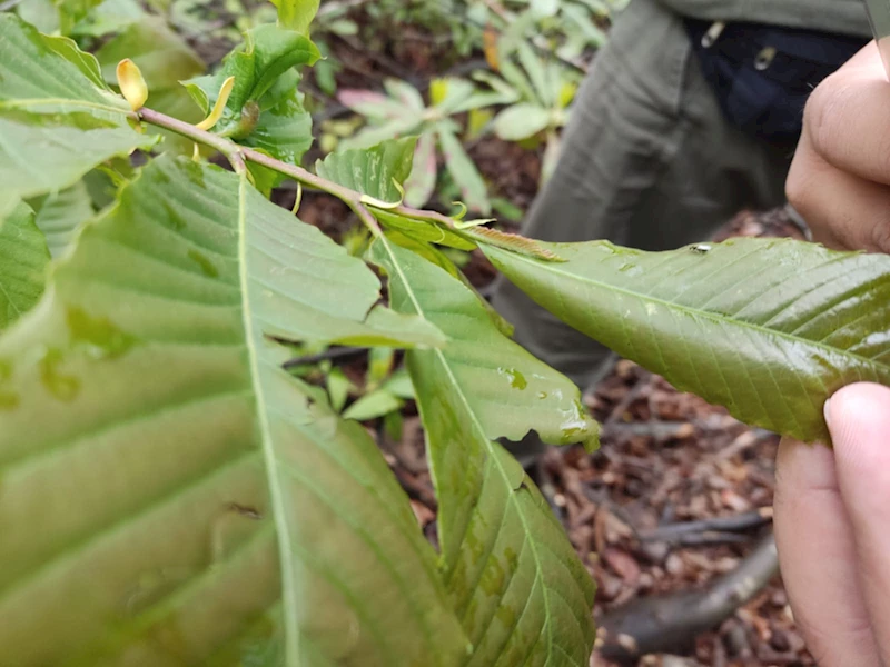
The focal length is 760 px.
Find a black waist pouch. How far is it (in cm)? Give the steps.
Position in the image: (768, 70)
Edge pixels: (701, 66), (846, 61)
Span in pixels = √((846 - 701)² + (66 - 61)²) = 145 px
True span ≈ 14.0 cm
Depth = focal length × true span / span in pixels = 760 × 14.0 / 145 = 73.4 cm
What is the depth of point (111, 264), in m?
0.280
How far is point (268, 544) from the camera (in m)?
0.268
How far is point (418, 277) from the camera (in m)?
0.387
